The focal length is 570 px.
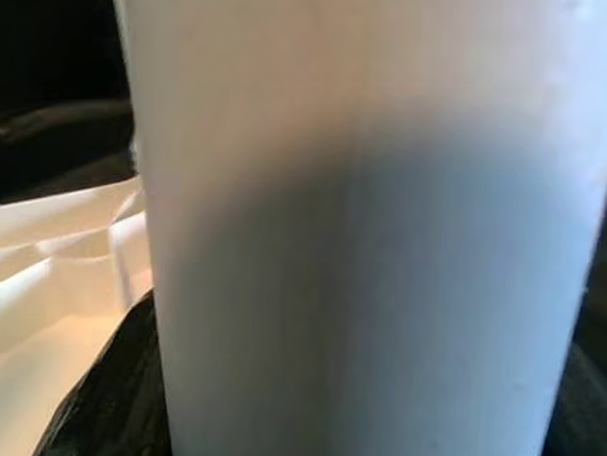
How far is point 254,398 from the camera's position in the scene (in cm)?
5.3

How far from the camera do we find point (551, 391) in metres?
0.058

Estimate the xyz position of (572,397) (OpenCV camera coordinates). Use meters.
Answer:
(0.028, 0.018, 0.061)

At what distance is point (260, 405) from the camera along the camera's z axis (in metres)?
0.053

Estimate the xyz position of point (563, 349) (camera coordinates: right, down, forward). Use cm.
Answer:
(2.6, 1.2, 5.8)

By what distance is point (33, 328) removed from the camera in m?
0.244

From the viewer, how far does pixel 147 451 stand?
0.188 feet

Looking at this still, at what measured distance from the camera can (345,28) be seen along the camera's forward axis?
47 millimetres

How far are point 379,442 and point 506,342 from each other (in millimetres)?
15

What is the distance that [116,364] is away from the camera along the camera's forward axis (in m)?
0.066

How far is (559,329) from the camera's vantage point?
0.056m

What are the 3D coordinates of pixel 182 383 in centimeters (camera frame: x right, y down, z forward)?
(-1.2, 1.6, 5.7)

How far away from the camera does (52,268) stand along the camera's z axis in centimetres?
27.1
